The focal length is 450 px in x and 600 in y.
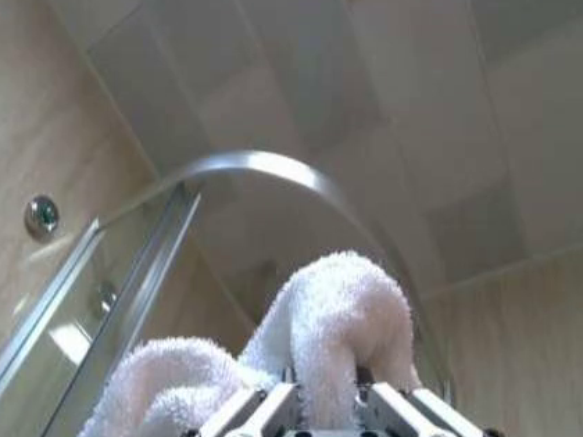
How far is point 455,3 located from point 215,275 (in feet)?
3.937

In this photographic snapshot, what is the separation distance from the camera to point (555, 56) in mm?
1286

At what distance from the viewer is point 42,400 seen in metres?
1.196

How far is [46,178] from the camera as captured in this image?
4.684 feet

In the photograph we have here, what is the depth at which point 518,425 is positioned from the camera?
4.183 feet

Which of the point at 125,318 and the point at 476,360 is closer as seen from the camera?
the point at 125,318

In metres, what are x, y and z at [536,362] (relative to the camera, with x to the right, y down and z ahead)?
(0.756, 0.333, 1.360)

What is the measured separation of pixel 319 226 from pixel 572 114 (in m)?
0.871

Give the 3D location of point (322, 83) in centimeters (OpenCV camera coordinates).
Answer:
(10.3, -33.5, 149.9)

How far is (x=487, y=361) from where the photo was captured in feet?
4.806

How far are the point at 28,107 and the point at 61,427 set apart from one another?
3.023ft

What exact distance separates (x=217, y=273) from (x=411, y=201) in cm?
83.7

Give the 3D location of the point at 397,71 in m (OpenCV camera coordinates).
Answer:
(0.335, -0.349, 1.421)

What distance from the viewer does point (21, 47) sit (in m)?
1.461

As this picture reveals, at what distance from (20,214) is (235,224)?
0.737 m

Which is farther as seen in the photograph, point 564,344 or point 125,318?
point 564,344

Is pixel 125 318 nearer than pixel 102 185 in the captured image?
Yes

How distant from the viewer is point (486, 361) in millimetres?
1468

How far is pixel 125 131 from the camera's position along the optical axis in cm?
176.3

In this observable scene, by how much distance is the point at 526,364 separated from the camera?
1.378 m

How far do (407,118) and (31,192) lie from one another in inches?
46.79
